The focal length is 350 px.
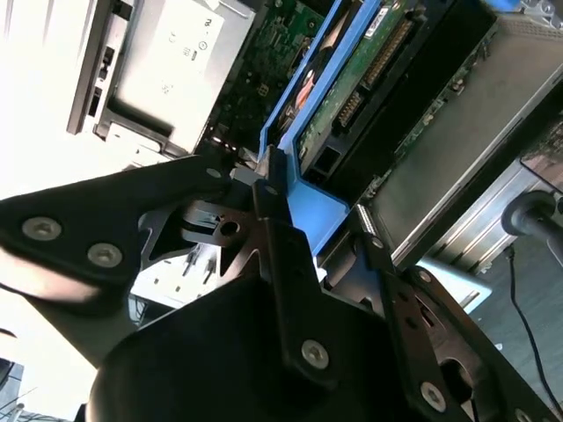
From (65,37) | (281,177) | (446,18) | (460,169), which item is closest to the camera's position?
(446,18)

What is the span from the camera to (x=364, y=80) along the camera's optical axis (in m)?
0.118

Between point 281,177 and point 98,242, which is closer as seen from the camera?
point 98,242

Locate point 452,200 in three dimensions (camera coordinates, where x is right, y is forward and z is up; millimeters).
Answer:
(166, 334, 8)

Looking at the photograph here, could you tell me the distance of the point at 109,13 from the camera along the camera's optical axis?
24.8 cm

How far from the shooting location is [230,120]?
1.446ft

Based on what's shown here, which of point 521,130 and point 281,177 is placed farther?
point 521,130

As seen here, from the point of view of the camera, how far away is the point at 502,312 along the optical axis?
185.3 cm

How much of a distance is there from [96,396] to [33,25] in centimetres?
29.7

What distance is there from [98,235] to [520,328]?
2.395 meters

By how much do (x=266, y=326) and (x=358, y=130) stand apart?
79 mm

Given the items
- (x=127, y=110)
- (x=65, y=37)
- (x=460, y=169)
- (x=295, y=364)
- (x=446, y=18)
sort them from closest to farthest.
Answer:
(x=295, y=364)
(x=446, y=18)
(x=65, y=37)
(x=127, y=110)
(x=460, y=169)

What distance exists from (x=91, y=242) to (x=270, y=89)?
387 mm

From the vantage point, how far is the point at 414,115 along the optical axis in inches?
4.68

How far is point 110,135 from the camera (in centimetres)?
29.4

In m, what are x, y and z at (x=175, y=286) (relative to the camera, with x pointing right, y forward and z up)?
(-0.185, 0.612, -0.136)

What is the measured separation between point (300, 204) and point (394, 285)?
0.046 m

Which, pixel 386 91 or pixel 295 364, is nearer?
pixel 295 364

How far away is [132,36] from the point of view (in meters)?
0.265

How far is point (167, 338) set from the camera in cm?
6.1

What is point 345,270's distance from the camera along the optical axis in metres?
0.125

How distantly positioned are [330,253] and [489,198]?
19.65 inches

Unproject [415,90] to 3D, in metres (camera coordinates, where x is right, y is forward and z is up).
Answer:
(0.045, 0.115, 0.039)
